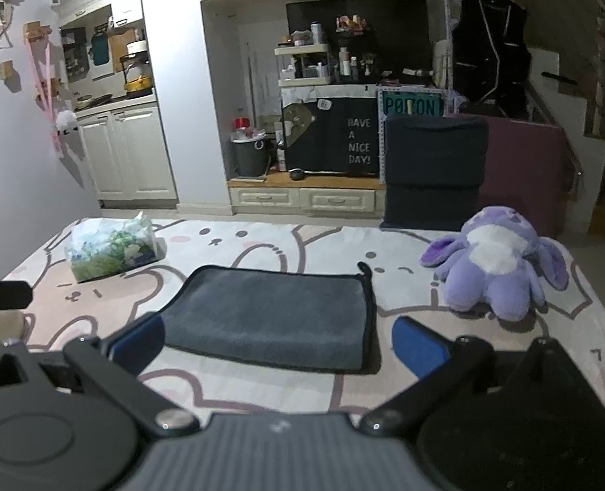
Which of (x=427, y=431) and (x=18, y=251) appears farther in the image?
(x=18, y=251)

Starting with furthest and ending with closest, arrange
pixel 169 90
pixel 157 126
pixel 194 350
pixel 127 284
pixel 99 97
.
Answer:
1. pixel 99 97
2. pixel 157 126
3. pixel 169 90
4. pixel 127 284
5. pixel 194 350

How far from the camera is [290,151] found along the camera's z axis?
2.228 metres

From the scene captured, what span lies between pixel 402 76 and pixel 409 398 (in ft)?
7.606

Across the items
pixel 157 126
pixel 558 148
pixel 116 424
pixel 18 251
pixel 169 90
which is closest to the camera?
pixel 116 424

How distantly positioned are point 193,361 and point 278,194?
1928 millimetres

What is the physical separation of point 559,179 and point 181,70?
2.360 m

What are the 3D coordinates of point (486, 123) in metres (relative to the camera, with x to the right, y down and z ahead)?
(0.643, -0.415, 1.056)

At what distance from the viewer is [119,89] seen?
249.6cm

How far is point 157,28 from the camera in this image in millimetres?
1811

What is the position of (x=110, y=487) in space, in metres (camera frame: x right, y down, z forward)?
(-0.027, 0.035, 0.036)

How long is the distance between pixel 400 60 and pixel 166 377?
2285 mm

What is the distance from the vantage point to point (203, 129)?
2158mm

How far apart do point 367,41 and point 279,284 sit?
6.145 ft

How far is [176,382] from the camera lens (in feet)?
1.291

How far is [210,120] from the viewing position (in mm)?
2109

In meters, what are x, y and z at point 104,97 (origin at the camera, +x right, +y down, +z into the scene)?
(-1.640, -1.240, 2.435)

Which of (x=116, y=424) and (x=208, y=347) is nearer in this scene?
(x=116, y=424)

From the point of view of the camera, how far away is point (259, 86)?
2373mm

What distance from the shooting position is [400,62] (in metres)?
2.039

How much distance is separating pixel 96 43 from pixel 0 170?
7.832 ft

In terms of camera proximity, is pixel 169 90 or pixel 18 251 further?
pixel 169 90

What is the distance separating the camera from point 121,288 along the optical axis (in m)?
0.563
